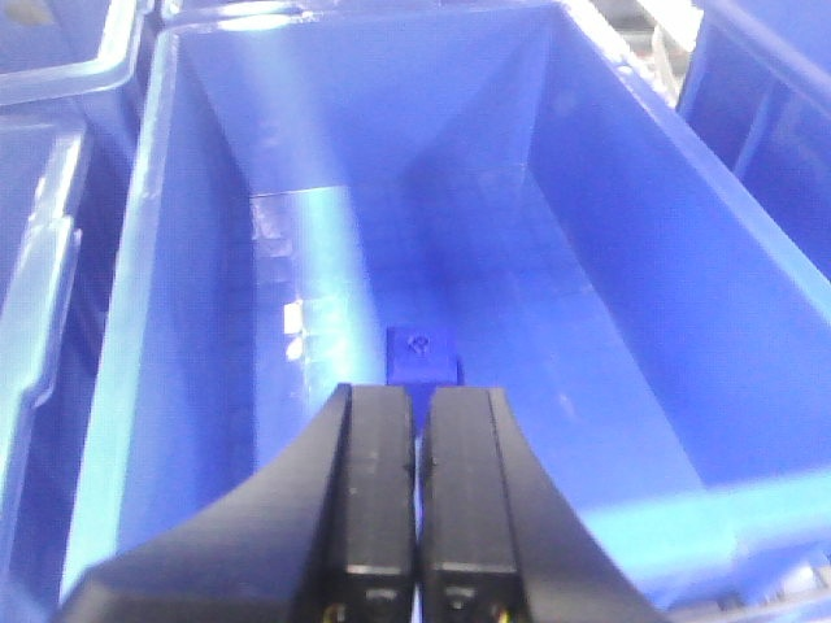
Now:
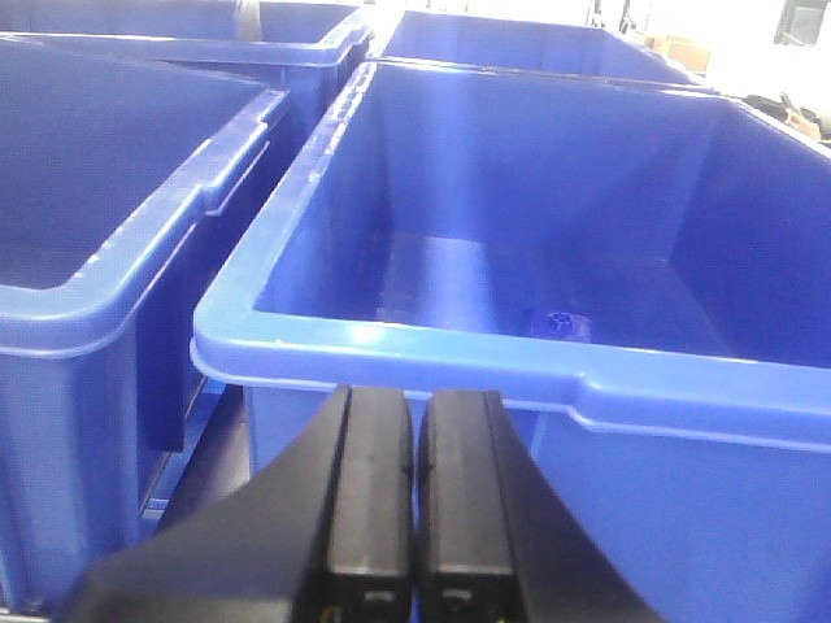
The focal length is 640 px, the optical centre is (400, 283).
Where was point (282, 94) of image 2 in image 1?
[79, 136]
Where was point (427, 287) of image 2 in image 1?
[299, 264]
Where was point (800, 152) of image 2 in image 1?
[626, 91]
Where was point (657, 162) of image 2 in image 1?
[501, 76]
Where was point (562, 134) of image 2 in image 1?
[401, 67]
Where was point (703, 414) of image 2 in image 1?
hidden
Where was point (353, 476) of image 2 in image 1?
moved
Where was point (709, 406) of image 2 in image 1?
hidden
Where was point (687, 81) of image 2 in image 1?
out of view
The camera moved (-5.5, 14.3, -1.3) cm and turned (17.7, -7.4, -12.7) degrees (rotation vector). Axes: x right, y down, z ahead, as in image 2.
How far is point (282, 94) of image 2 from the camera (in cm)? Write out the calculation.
Same point in image 1: (79, 136)
Lens distortion: small
Without the rotation = (79, 136) rotated by (-17.7, 7.4, 12.7) degrees = (201, 285)
Parallax in y = 285 − 94 = 191 px
Pixels from centre = 285 − 283 = 2 px
Depth = (focal length × move down − pixels from centre × move ahead) / parallax = (640 × 14.3 − 2 × (-1.3)) / 191 = (9152 − (-2.6)) / 191 = 9154.6 / 191 = 47.9 cm
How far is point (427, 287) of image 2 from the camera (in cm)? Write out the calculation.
Same point in image 1: (299, 264)
Lens distortion: small
Without the rotation = (299, 264) rotated by (-17.7, 7.4, 12.7) degrees = (365, 451)
Parallax in y = 451 − 287 = 164 px
Pixels from centre = 451 − 283 = 168 px
Depth = (focal length × move down − pixels from centre × move ahead) / parallax = (640 × 14.3 − 168 × (-1.3)) / 164 = (9152 − (-218.4)) / 164 = 9370.4 / 164 = 57.1 cm
